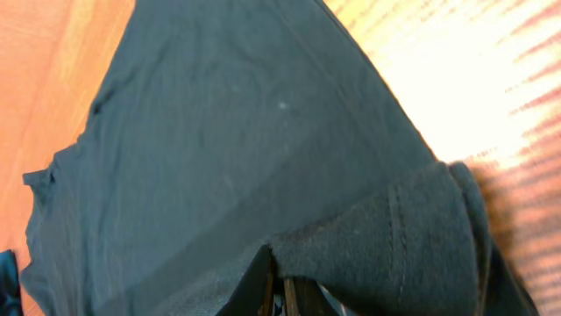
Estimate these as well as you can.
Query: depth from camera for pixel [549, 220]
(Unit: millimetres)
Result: About 100 mm.
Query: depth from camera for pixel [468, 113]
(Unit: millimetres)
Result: About 114 mm.
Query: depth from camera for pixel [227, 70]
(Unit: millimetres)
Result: About 199 mm.
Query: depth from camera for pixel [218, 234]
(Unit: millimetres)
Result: About 207 mm.
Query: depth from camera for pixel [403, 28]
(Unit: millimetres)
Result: About 129 mm.
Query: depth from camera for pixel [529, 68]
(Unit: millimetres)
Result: About 103 mm.
